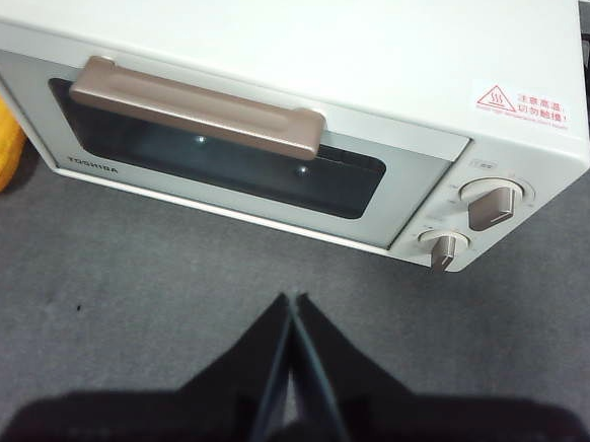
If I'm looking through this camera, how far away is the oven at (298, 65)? It's roughly 0.24 metres from the lens.
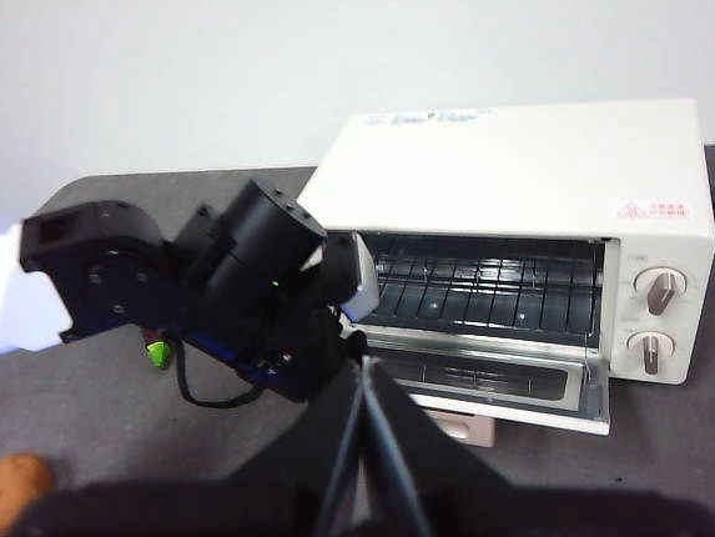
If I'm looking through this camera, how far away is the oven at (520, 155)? It's roughly 0.52 metres from the lens.
